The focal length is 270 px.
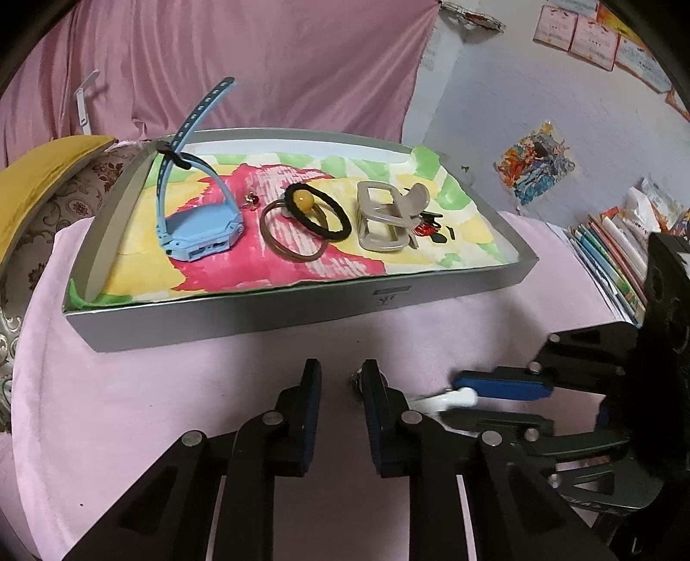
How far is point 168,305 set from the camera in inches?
3.49

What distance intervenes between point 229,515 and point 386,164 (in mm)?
382

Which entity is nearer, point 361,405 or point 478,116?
point 361,405

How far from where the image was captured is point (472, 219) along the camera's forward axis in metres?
0.265

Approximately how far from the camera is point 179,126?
813 millimetres

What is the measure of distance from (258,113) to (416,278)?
119.2 cm

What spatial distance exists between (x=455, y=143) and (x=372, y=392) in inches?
56.26

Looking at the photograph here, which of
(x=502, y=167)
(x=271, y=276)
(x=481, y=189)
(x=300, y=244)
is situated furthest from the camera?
(x=481, y=189)

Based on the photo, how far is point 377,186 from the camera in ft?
0.662

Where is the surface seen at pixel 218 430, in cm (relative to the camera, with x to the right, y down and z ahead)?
(-5.4, 5.7, 9.8)

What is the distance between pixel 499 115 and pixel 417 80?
1.492 feet

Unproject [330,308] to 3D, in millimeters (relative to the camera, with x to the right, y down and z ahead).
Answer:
(-5, 4, 132)

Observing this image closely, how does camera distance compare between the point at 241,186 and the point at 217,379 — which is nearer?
the point at 217,379

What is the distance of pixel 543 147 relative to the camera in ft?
2.211

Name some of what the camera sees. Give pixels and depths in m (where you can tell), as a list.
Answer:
- metal ring (357, 381)
- blue watch (200, 235): 0.138 m
- pink curtain (242, 64)
- grey tray (301, 311): 0.125 m
- yellow cushion (39, 172)
- yellow bead (304, 200): 0.180 m

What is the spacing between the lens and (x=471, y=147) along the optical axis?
1.015 m

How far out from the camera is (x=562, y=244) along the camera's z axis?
14.87 inches

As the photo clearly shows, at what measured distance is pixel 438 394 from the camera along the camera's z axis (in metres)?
0.133
